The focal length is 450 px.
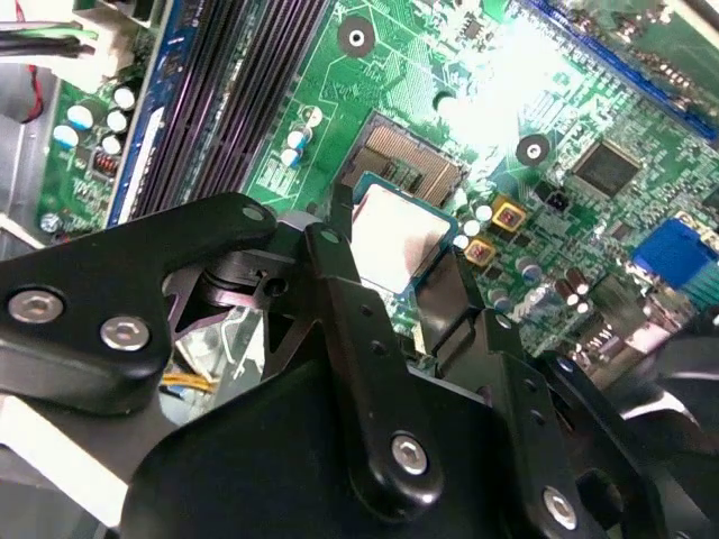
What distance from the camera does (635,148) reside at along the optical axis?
0.16m

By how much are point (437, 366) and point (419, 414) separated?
2.45 inches

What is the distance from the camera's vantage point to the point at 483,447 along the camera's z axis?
0.08m

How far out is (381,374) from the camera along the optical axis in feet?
0.24

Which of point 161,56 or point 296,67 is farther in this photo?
point 296,67

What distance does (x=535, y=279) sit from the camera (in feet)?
0.61

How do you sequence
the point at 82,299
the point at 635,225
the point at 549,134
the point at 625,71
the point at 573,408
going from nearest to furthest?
the point at 82,299, the point at 573,408, the point at 625,71, the point at 549,134, the point at 635,225

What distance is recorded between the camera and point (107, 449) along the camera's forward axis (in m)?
0.06

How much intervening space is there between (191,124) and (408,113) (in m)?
0.07

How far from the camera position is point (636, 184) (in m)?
0.17

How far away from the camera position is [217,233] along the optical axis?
95 mm

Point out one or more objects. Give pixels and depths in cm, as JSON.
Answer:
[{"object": "cpu", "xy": [396, 236], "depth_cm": 15.0}, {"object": "bare socket", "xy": [415, 152], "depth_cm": 16.2}]

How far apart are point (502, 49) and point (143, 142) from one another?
0.390 ft

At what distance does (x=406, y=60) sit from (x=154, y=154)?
0.304 ft

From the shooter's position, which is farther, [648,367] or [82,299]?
[648,367]

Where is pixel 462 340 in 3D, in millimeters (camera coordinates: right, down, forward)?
(29, 21, 125)

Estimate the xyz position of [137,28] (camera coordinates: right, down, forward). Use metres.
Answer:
(-0.070, -0.075, 0.139)

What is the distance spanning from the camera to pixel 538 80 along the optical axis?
15.1 cm
